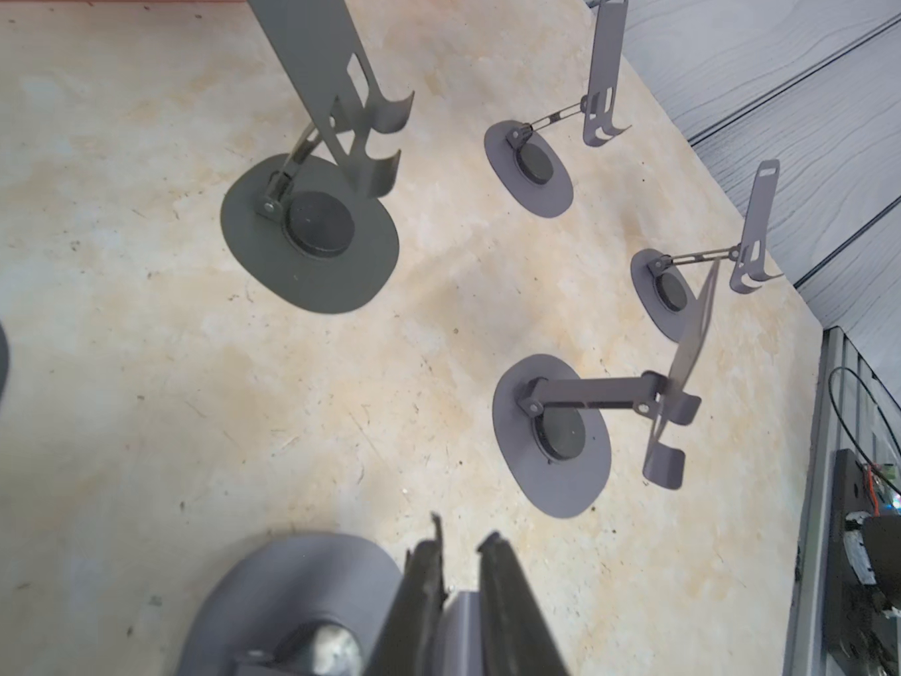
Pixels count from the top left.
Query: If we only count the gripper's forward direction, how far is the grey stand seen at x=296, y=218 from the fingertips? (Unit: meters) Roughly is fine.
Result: 0.15 meters
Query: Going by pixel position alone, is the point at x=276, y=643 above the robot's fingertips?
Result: no
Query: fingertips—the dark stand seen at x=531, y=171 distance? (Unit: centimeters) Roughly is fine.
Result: 29 centimeters
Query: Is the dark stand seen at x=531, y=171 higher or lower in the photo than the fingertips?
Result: higher
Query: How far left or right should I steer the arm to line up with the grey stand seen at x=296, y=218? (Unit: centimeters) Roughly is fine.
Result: 7 centimeters to the left
